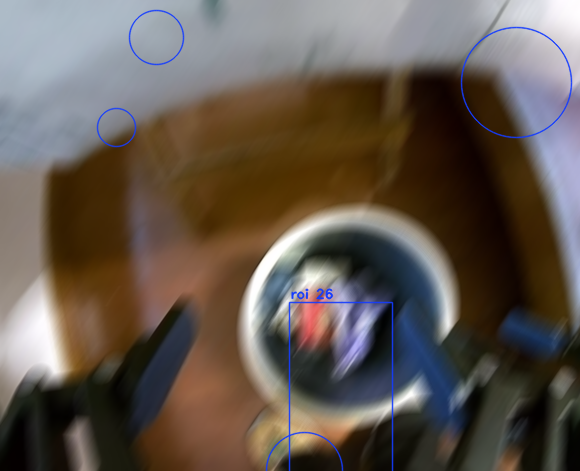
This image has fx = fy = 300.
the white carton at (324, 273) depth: 475 mm
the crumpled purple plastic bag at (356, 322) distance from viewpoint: 415 mm
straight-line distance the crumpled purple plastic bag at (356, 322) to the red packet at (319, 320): 55 mm
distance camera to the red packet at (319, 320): 436 mm
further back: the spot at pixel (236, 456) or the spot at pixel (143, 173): the spot at pixel (143, 173)
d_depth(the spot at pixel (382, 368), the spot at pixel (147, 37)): 312 mm
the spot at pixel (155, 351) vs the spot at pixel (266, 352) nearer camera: the spot at pixel (155, 351)
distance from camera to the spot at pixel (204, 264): 548 mm
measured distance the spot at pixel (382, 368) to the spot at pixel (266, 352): 167 mm
